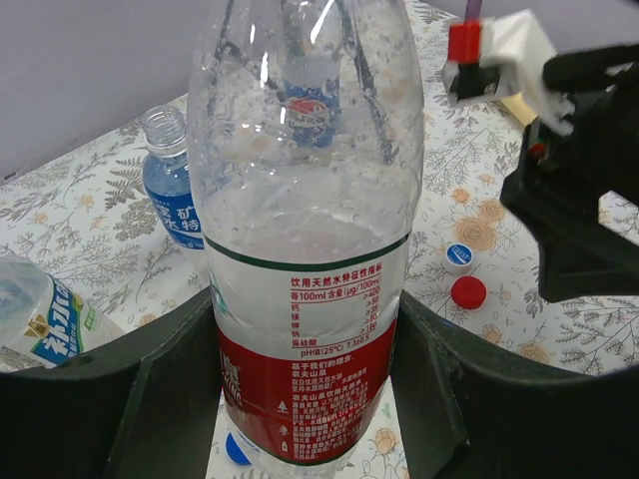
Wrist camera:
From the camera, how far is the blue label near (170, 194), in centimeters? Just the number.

27.3

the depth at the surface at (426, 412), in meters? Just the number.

0.095

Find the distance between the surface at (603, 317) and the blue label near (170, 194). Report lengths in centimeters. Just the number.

40.3

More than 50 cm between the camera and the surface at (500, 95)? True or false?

false

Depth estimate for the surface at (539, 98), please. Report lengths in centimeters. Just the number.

19.9

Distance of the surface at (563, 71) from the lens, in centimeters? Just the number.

19.0

